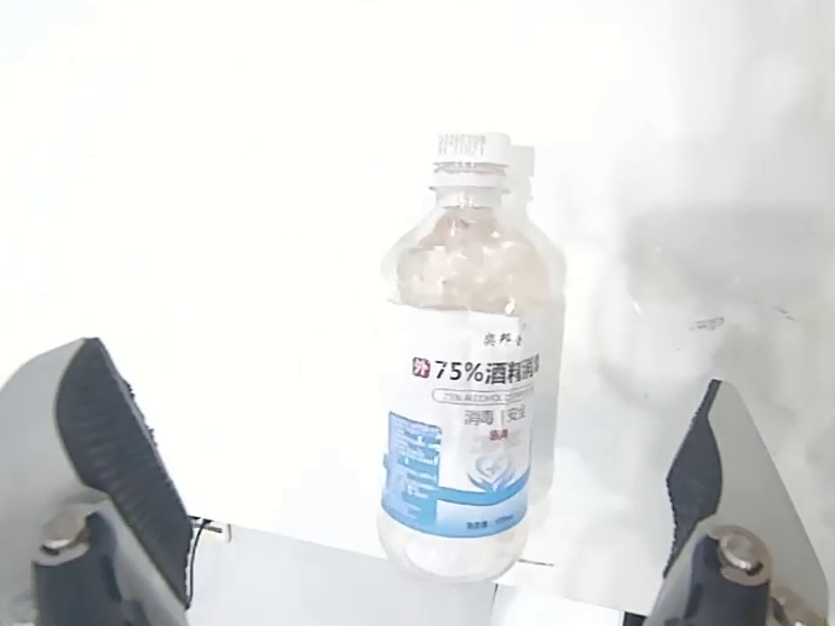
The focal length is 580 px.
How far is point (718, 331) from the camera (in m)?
0.24
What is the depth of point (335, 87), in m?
0.26
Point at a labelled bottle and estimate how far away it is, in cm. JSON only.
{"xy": [466, 279], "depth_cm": 21.0}
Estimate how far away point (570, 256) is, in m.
0.25
